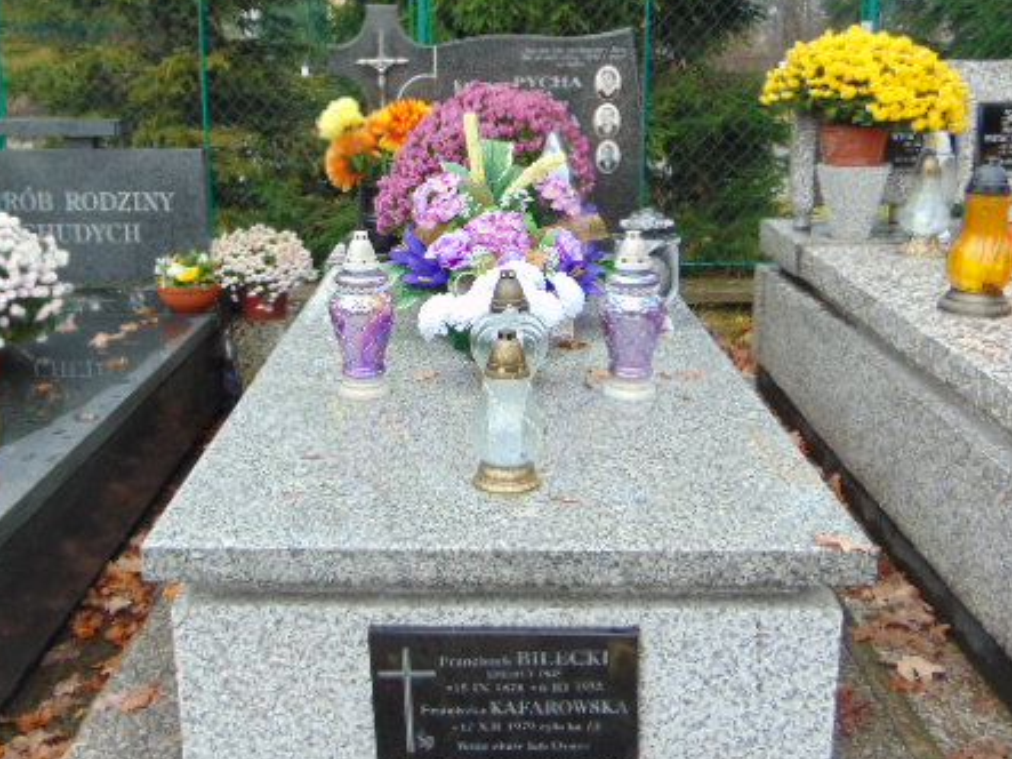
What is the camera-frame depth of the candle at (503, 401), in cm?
168.5
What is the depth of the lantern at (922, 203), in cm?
286.3
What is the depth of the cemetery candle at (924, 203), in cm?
286.3
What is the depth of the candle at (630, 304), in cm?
203.4
